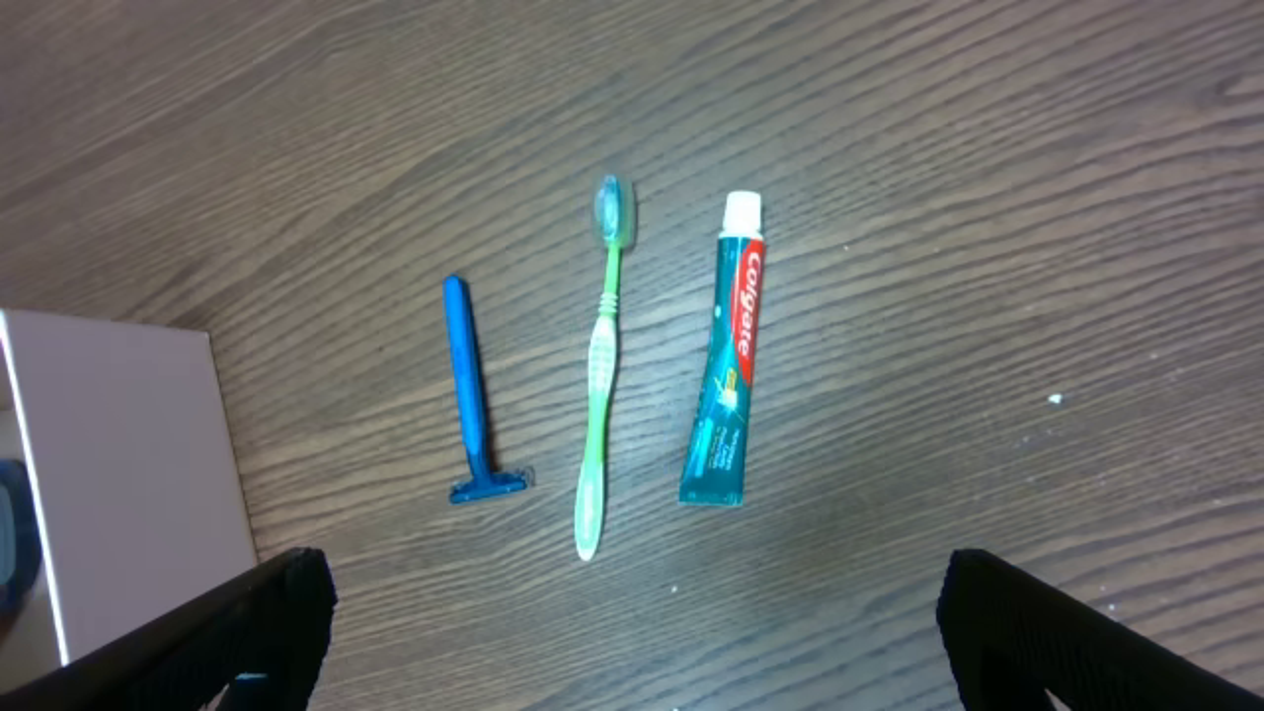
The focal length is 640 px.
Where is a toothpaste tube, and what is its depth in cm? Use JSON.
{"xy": [713, 474], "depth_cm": 29.5}
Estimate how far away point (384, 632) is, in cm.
33.3
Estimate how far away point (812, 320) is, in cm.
30.6
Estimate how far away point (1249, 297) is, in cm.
27.3
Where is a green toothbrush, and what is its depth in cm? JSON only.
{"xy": [617, 198], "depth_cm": 30.8}
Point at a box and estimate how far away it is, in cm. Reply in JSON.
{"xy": [111, 407], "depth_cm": 29.4}
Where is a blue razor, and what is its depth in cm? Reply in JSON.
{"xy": [488, 482], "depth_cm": 31.9}
